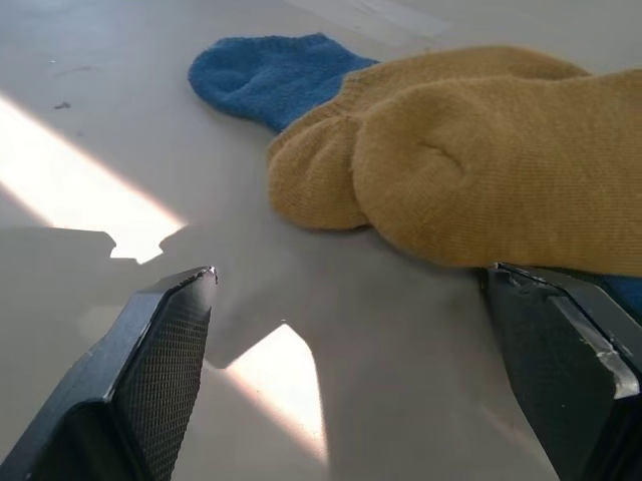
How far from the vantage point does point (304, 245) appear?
0.143m

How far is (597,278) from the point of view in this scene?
0.369 feet

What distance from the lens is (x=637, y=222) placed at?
0.105m

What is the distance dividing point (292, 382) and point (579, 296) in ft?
0.245

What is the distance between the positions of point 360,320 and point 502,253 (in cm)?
4.5

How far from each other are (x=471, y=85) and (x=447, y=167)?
0.031 metres

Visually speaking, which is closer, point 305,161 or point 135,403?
point 135,403

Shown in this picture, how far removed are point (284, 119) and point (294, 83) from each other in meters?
0.030

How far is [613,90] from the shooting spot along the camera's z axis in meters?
0.119

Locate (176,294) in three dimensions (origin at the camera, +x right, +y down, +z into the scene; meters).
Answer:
(-0.028, 0.011, 0.078)

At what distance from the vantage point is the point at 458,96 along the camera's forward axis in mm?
115

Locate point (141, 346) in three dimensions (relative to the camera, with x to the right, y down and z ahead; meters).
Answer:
(-0.028, 0.017, 0.064)

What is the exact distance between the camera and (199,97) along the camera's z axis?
0.204m

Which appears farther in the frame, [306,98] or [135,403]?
[306,98]

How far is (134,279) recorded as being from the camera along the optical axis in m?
0.132

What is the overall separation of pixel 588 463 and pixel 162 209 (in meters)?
0.144

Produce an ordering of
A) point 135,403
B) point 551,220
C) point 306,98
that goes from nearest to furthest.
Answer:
1. point 135,403
2. point 551,220
3. point 306,98

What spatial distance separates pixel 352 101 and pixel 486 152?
6.3cm

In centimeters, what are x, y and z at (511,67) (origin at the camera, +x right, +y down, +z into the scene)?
(6.7, -6.0, 13.5)

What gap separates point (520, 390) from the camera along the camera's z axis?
0.269 ft

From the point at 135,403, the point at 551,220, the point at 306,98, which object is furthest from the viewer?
the point at 306,98

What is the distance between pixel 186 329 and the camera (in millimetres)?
82

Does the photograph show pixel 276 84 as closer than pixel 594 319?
No
